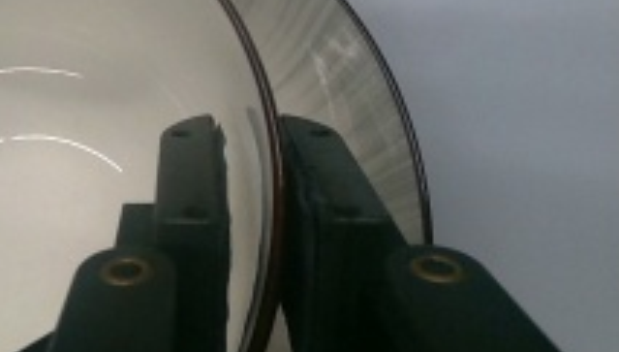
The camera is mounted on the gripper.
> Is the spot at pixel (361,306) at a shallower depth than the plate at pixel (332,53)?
Yep
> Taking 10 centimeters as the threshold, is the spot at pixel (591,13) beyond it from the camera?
Yep
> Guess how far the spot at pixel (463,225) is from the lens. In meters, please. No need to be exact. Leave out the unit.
0.15
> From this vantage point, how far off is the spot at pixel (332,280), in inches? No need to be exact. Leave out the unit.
3
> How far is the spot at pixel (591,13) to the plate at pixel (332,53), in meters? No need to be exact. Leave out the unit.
0.07
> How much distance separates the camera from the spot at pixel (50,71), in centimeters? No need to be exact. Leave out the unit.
15
